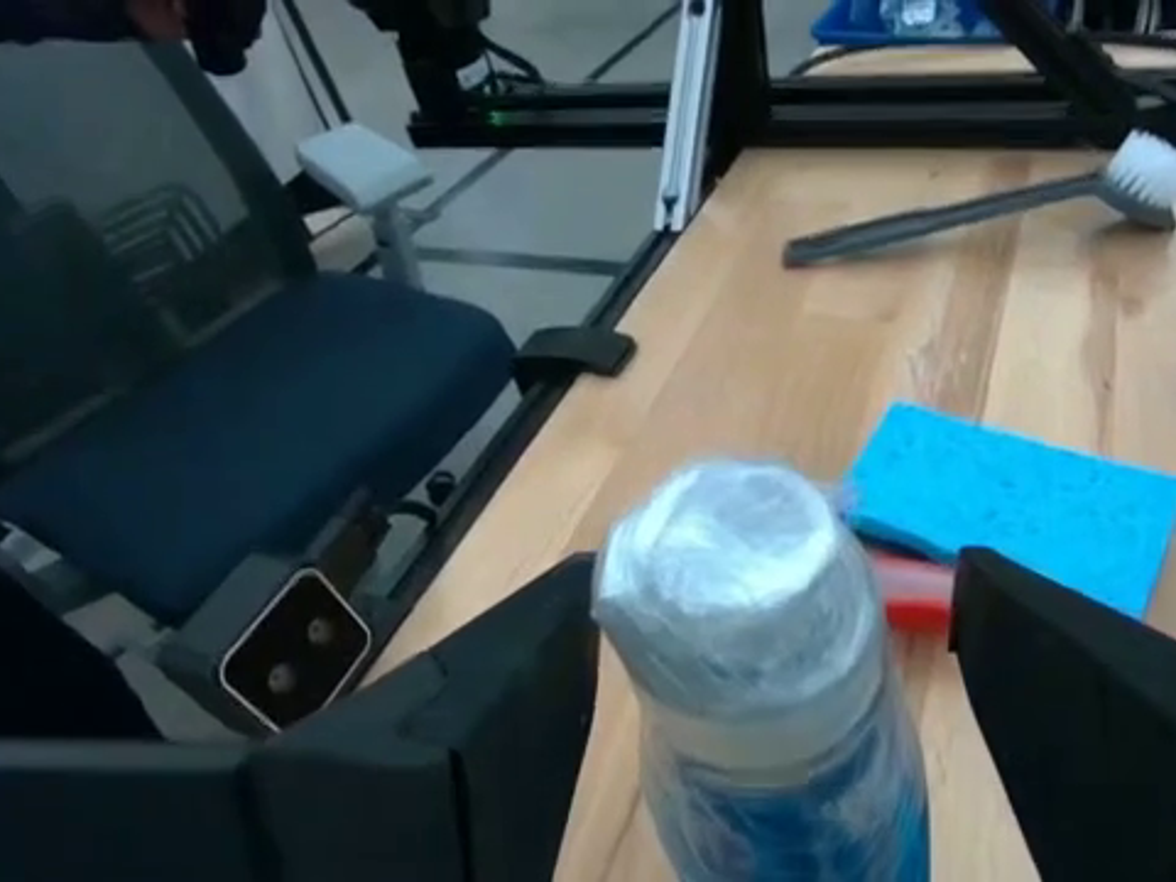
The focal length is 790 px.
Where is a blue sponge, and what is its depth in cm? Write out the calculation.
Location: (961, 486)
Edge pixels: (858, 460), (1166, 550)
Size in the image = sqrt((1166 - 858)**2 + (550 - 460)**2) = 321 px
Actual size ~ 10.2 cm
Depth = focal length * actual size / size in the image = 790 * 10.2 / 321 = 25.1 cm
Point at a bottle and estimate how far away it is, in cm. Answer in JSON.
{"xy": [736, 603], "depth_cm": 7.7}
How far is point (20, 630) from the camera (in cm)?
57.6
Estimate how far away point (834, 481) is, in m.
0.306
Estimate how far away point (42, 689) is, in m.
0.592
